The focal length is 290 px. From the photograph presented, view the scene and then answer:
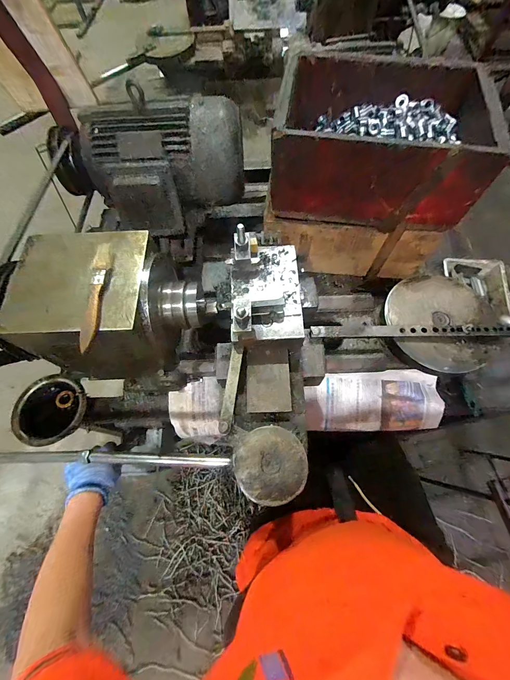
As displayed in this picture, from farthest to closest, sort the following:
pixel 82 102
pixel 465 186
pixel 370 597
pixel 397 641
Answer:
pixel 82 102
pixel 465 186
pixel 370 597
pixel 397 641

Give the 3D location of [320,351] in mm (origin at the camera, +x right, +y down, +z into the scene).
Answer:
(111, 19, 495)

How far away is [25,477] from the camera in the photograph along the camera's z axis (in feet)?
3.74

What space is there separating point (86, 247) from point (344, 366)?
0.44 m

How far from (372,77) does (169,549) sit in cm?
150.3

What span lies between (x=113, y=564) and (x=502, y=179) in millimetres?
2713

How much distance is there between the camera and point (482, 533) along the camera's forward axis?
1.06 meters

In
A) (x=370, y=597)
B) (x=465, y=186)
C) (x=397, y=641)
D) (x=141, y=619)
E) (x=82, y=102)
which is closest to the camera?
(x=397, y=641)

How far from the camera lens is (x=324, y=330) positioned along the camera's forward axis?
49.2 cm

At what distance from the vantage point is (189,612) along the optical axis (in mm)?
1034

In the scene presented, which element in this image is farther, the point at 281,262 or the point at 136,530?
the point at 136,530

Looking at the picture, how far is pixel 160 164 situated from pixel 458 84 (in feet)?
1.81

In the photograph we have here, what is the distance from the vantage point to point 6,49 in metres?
0.59

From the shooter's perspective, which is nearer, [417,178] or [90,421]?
[417,178]

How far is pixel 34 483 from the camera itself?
117.3 centimetres

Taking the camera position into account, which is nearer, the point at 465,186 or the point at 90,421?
the point at 465,186

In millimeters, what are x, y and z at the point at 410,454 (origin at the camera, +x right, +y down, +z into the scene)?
(645, 473, 1205)

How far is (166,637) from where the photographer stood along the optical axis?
102.4cm

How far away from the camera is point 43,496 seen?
120.9 centimetres

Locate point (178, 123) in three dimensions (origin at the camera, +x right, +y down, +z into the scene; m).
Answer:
(-0.139, -0.396, 0.532)

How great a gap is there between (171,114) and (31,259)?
36.5 cm

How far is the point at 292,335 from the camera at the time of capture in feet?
1.46

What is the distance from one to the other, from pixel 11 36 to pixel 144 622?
1670 millimetres
